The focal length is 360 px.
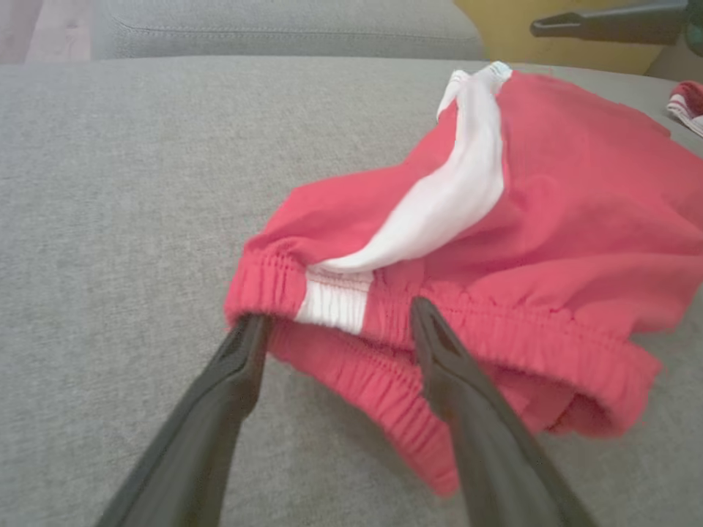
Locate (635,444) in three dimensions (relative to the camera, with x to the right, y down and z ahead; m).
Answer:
(0.112, 0.071, 0.138)

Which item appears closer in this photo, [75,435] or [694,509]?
[75,435]

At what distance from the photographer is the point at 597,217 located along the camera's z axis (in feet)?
0.491

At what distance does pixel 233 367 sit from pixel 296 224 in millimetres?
46

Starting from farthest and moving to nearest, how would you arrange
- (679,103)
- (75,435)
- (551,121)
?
(679,103), (551,121), (75,435)

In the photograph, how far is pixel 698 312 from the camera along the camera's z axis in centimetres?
18.5

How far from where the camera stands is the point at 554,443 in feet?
0.426

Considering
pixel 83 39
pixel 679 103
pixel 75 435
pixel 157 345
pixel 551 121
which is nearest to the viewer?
pixel 75 435

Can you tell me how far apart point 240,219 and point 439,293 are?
3.87 inches

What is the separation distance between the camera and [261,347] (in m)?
0.089

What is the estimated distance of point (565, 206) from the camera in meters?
0.146

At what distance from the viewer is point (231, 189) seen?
0.578ft

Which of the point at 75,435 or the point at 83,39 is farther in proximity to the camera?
the point at 83,39

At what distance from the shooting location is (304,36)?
44.7cm

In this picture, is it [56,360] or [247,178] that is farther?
[247,178]

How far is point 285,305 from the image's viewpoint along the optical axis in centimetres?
9.6

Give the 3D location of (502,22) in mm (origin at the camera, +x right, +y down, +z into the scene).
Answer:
(245, -393, 595)

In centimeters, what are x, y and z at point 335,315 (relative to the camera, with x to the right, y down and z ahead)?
(-0.5, 1.4, 9.9)

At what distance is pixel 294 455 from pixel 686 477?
0.154 m

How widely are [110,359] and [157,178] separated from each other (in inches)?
3.71

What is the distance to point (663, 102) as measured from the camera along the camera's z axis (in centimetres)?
37.0

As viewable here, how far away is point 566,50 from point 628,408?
0.653 m

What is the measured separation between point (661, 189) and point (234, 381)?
218mm
